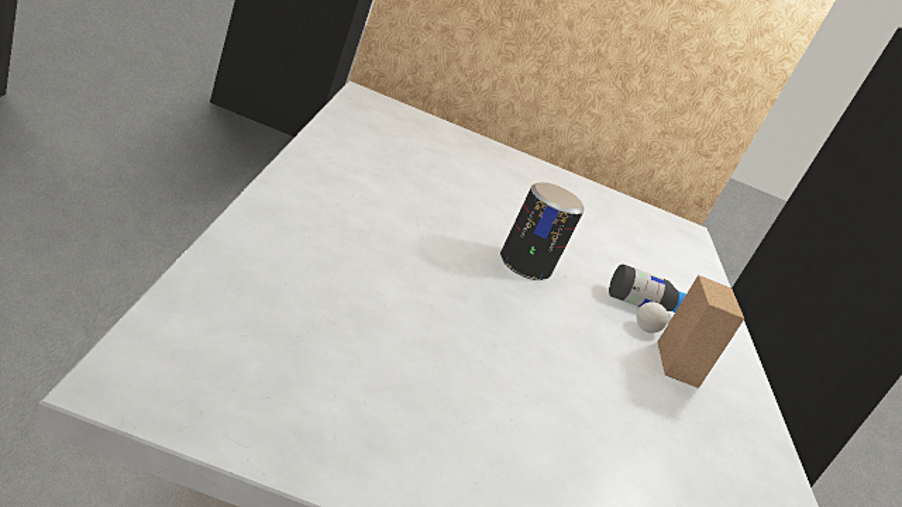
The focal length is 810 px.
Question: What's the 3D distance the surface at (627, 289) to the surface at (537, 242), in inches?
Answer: 5.8 inches

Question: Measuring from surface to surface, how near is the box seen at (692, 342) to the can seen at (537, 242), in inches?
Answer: 6.3 inches

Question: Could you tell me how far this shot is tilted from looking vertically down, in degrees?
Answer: 64°

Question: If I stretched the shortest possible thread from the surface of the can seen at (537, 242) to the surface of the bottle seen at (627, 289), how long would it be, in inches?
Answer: 3.5 inches

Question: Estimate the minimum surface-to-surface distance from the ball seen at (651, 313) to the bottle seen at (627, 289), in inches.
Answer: 0.8 inches

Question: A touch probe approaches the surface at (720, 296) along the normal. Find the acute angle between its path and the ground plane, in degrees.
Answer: 90°

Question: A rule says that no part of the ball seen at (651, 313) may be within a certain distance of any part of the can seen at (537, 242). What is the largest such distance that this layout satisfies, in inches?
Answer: 4.7 inches

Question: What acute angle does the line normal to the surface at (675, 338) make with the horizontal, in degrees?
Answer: 0°

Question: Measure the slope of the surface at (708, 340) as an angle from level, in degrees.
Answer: 90°

